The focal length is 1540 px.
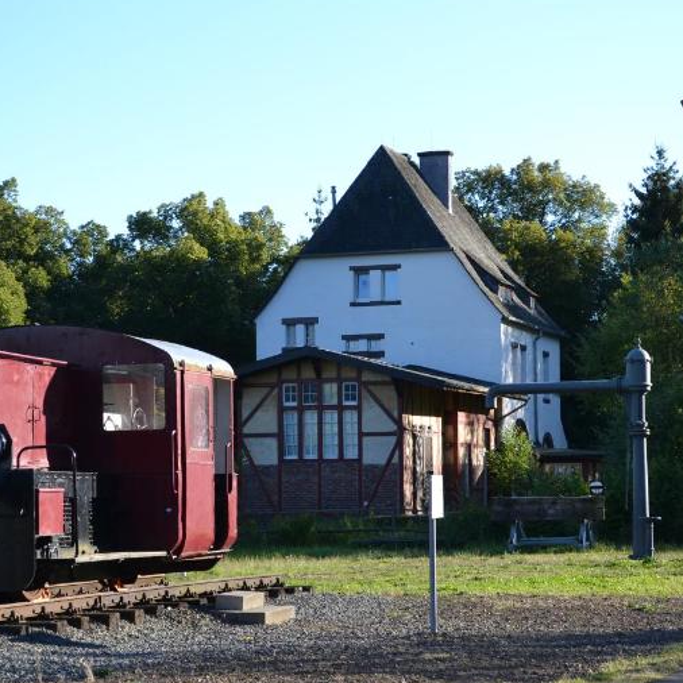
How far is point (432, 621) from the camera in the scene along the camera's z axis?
50.7 feet

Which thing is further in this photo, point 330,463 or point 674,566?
point 330,463

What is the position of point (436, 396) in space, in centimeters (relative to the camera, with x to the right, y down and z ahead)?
(305, 175, 4929)

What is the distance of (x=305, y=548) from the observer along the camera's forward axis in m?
33.7

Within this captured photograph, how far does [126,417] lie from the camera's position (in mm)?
18817

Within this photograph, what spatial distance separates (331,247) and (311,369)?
11.6 metres

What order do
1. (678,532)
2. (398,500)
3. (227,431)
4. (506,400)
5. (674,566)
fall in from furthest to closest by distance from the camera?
1. (506,400)
2. (398,500)
3. (678,532)
4. (674,566)
5. (227,431)

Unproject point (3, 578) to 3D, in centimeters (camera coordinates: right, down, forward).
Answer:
(-345, 242, 1572)

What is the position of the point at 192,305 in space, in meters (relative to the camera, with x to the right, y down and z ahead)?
(-6.69, -1.61, 69.00)

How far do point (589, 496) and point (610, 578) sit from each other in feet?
28.8

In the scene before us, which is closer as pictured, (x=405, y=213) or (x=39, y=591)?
(x=39, y=591)

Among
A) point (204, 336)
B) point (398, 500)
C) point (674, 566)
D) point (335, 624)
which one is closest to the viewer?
point (335, 624)

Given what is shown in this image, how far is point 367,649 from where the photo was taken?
553 inches

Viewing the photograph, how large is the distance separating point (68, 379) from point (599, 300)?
5670 cm

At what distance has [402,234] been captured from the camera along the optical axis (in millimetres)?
56147

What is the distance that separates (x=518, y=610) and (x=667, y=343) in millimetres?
32703

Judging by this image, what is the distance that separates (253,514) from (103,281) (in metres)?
28.5

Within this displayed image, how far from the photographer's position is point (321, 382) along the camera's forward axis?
45785 millimetres

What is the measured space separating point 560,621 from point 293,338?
133 feet

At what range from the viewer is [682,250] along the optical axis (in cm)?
5987

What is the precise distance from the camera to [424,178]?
61.7 m

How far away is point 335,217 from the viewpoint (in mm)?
57230

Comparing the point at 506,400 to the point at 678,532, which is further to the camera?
the point at 506,400
